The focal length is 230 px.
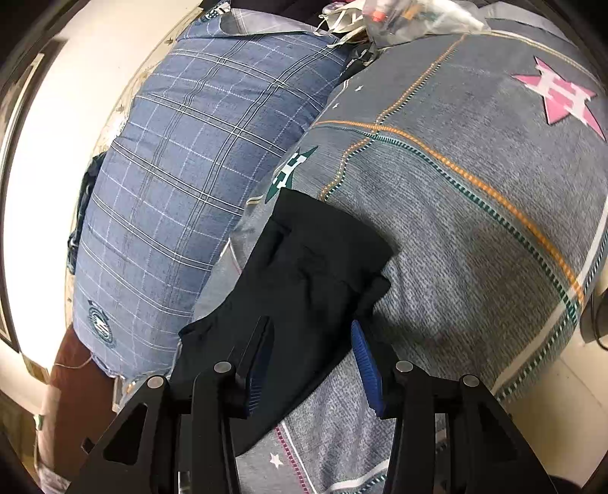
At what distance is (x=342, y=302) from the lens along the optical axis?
14.6cm

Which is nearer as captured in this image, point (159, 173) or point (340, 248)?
point (340, 248)

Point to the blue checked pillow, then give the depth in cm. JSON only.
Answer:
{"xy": [178, 198], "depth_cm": 44.4}

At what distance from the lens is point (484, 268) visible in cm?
10.0

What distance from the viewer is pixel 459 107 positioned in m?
0.127

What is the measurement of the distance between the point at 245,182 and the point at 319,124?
8.48 inches

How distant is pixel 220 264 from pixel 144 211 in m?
0.263

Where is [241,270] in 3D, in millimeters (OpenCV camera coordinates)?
(-88, 12, 291)

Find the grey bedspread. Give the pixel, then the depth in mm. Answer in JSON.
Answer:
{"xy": [474, 236], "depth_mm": 109}

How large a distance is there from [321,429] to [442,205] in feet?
0.573

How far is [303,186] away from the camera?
25.3cm

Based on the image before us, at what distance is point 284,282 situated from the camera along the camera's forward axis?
0.193 meters

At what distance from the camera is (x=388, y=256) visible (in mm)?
146

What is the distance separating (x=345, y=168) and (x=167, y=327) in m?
0.610

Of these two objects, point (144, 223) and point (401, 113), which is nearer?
point (401, 113)

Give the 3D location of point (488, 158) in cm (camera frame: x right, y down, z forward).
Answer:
(11.6, -6.7, 10.7)

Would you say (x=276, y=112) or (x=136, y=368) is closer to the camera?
(x=276, y=112)

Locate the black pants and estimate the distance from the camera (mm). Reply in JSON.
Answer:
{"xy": [304, 274], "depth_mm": 179}

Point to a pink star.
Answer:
[554,95]

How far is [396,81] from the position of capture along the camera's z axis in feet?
0.650

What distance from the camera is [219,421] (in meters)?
0.052
